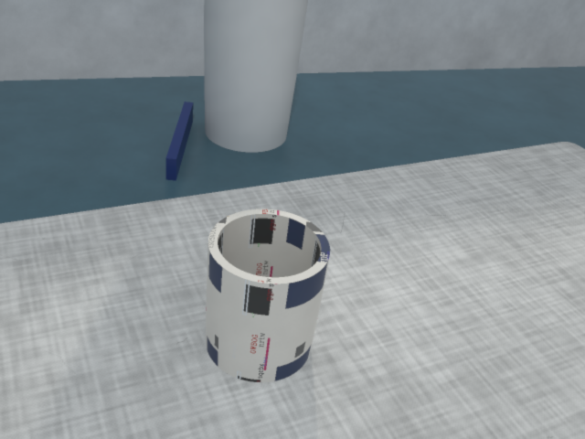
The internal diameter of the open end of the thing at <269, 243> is 0.053 metres.
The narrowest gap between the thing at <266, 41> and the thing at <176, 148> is 0.012 metres.
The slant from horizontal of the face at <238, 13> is 89 degrees.
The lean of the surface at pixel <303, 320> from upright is 1 degree.
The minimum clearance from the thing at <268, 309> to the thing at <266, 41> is 0.191 metres.
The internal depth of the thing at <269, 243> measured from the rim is 0.068 metres.
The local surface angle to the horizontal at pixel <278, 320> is 90 degrees.
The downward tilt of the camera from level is 35 degrees.
